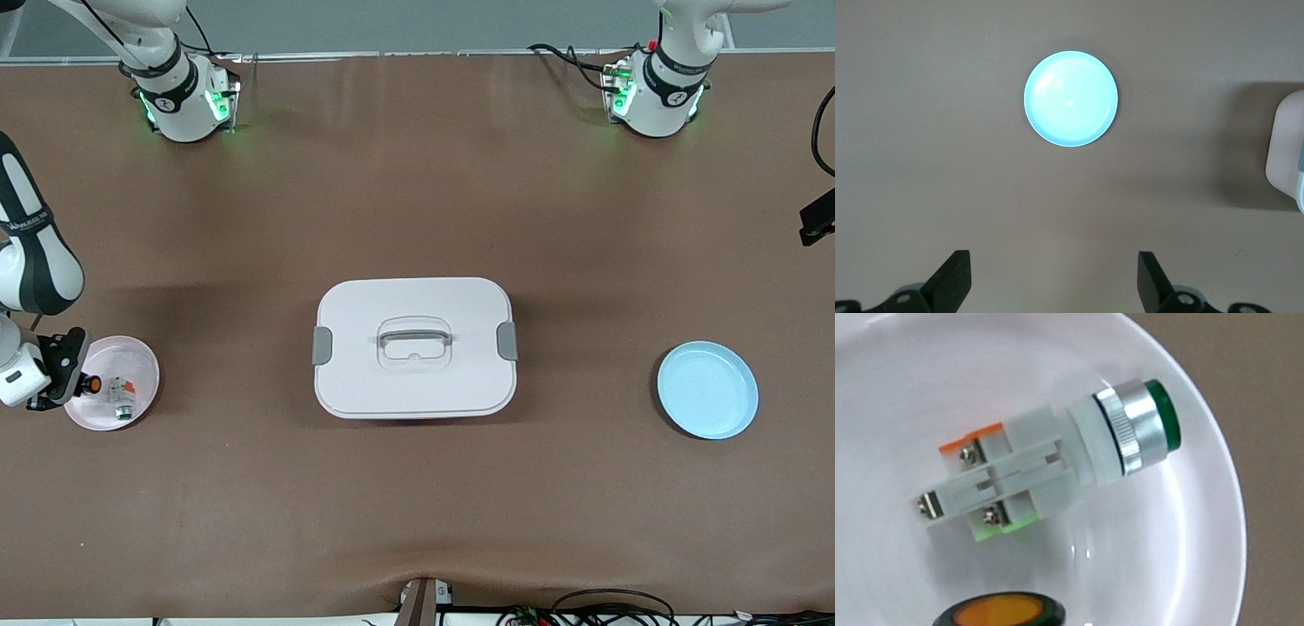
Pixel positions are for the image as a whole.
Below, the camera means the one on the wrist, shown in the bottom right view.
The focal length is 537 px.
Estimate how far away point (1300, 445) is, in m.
0.19
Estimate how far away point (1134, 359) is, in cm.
16.8
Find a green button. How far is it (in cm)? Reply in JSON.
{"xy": [1047, 460], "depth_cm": 15.0}
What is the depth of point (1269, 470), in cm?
18.8
